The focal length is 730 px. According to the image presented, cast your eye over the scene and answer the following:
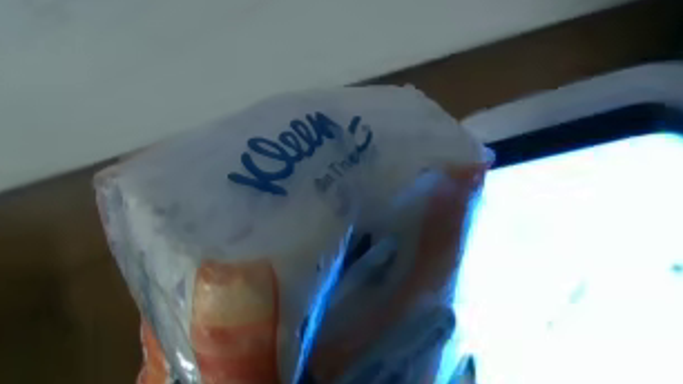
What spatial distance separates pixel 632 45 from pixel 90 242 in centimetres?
40.5

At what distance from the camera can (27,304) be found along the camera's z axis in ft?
1.986

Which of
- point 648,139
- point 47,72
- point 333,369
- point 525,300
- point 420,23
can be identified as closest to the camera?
point 333,369

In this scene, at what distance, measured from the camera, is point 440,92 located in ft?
0.976

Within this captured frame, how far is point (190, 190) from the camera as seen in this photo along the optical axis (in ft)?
0.279

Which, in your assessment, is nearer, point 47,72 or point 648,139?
point 648,139

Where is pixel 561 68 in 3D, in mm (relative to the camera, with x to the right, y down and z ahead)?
(74, -43, 261)

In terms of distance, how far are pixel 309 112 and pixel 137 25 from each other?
0.575 feet

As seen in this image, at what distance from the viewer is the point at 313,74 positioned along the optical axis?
0.999 feet

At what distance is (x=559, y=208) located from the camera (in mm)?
158

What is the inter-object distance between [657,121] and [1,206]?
682mm

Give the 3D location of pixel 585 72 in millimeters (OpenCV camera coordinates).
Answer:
(80, -40, 255)

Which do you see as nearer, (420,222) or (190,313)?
(190,313)

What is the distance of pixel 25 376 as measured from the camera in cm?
58.6

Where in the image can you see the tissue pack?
(282, 224)

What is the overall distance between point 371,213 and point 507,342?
0.087 metres

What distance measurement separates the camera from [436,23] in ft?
0.825

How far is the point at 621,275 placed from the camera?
0.153 metres
